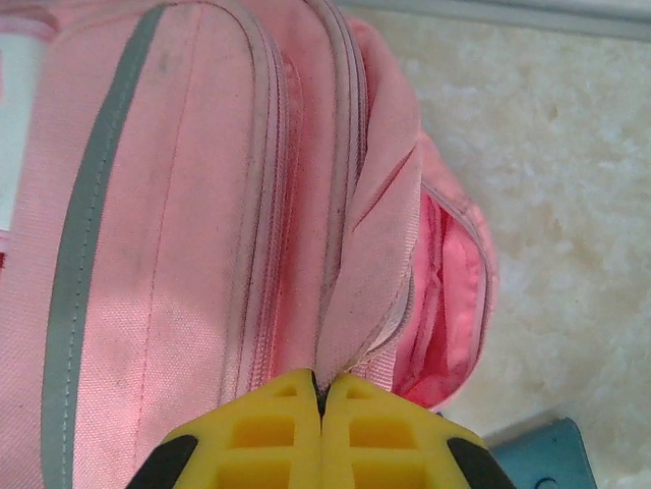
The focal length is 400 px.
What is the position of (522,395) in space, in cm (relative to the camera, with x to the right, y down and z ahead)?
(18.3, 13.3, 35.7)

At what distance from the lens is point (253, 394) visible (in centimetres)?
7.9

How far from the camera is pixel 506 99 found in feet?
1.247

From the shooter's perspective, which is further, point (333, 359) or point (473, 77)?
point (473, 77)

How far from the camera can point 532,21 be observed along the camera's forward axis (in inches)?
15.47

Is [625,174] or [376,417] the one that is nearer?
[376,417]

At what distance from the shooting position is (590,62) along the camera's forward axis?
15.50 inches

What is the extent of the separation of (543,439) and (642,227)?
0.739 feet

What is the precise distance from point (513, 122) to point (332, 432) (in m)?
0.392

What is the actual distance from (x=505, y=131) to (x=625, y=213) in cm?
14.3

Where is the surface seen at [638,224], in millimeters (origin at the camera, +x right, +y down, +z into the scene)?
(311, -23, 384)

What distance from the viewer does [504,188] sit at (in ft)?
1.221

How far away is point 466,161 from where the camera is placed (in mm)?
371

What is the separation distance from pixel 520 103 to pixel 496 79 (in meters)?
0.032

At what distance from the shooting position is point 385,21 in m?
0.374

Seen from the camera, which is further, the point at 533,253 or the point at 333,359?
the point at 533,253

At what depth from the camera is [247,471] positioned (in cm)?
6.0

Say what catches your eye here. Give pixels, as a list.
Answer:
- grey strip [76, 255]
